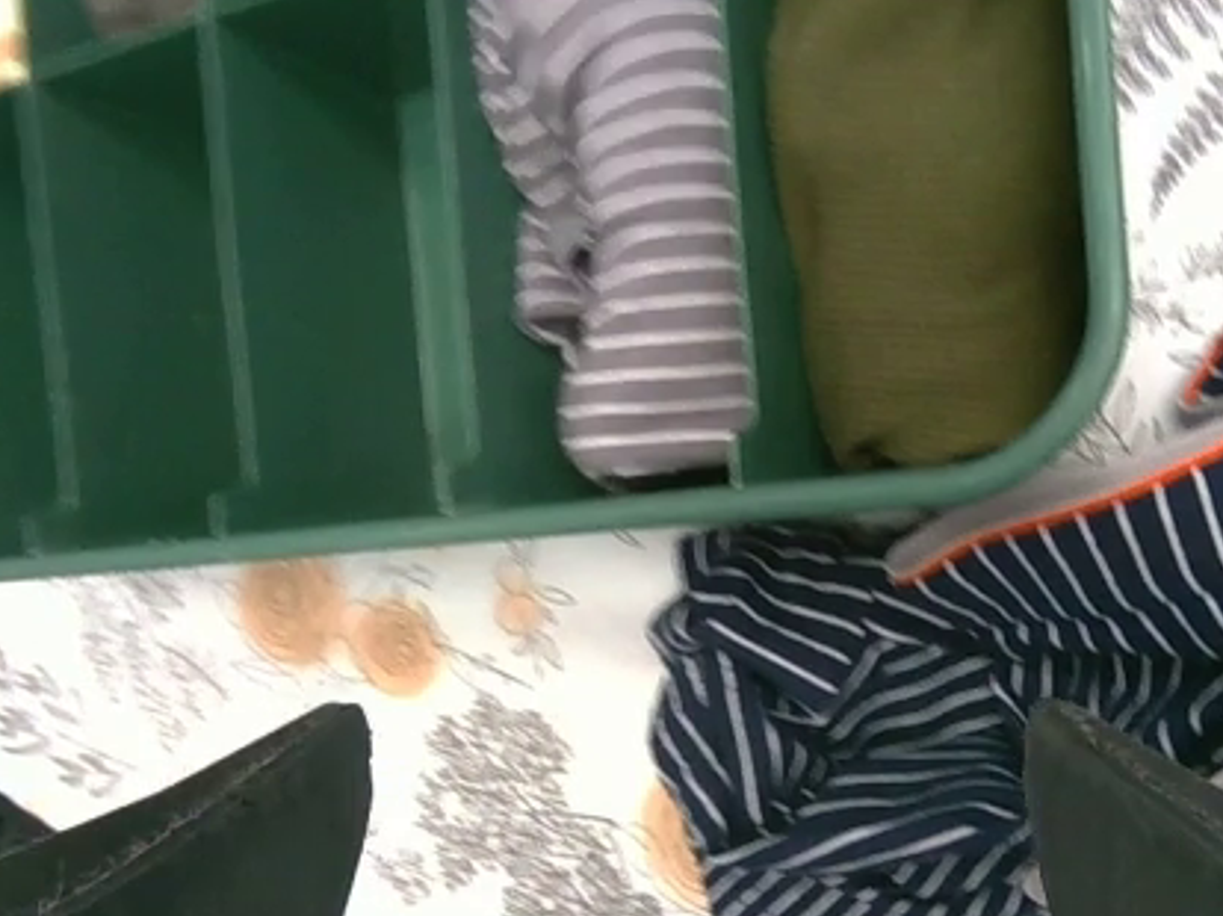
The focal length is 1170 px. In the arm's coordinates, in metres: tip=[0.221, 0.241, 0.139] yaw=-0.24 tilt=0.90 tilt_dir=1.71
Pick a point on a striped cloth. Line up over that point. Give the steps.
Striped cloth: at (598, 36)
Spot straight below the gripper: (913, 647)
Error right in the image ≈ -0.046 m
Error up in the image ≈ 0.114 m
Image right, in the arm's axes = (cos(yaw), sin(yaw)) = (cos(-0.24), sin(-0.24)) = (0.971, -0.238)
Image up, in the arm's axes = (-sin(yaw), cos(yaw)) = (0.238, 0.971)
Move = error right × image right + error up × image up = -0.046 × (0.971, -0.238) + 0.114 × (0.238, 0.971) = (-0.018, 0.122) m
Target = tip + move = (0.221, 0.241) + (-0.018, 0.122) = (0.203, 0.363) m
Length of the move = √((-0.018)² + 0.122²) = 0.123 m
Lined up already (within 0.02 m)? 0.123 ≥ 0.02, so no
